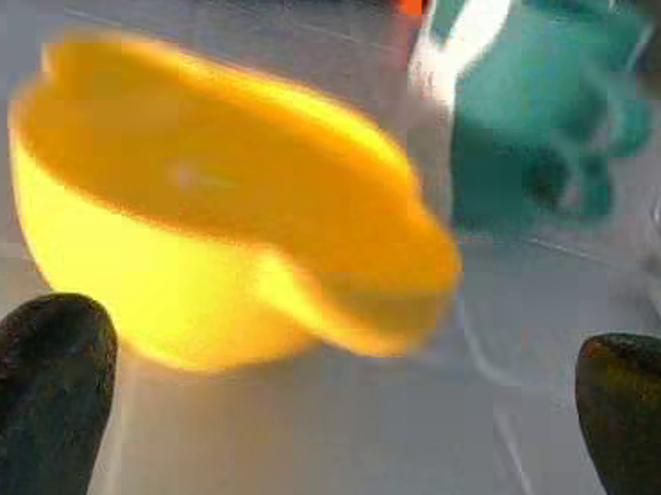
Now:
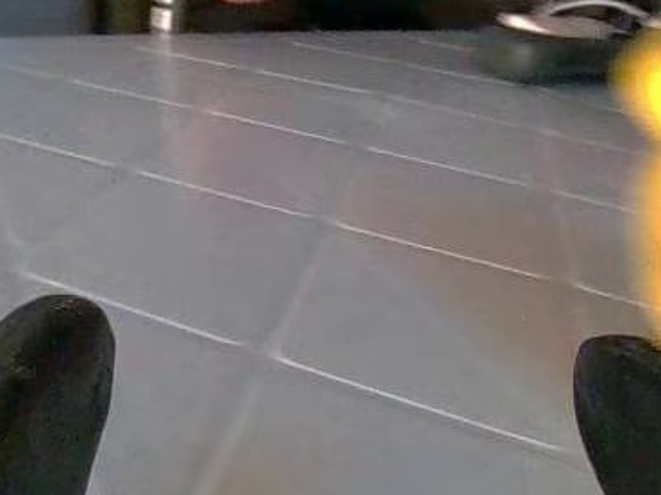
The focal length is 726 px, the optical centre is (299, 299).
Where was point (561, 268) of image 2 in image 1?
hidden
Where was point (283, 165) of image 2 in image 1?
out of view
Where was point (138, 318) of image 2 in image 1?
out of view
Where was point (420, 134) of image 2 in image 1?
[26, 56]
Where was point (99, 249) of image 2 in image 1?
out of view
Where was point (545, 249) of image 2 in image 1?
hidden
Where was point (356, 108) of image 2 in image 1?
out of view
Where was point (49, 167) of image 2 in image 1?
out of view
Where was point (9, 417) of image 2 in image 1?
on the gripper
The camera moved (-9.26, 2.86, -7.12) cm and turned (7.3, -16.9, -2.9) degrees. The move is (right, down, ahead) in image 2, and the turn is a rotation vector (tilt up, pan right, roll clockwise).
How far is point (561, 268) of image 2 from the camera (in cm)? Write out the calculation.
Match in image 1: hidden, so can't triangulate
Depth ≈ 31.4 cm
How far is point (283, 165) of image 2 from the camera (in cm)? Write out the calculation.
Match in image 1: out of view, so can't triangulate
Depth ≈ 38.7 cm
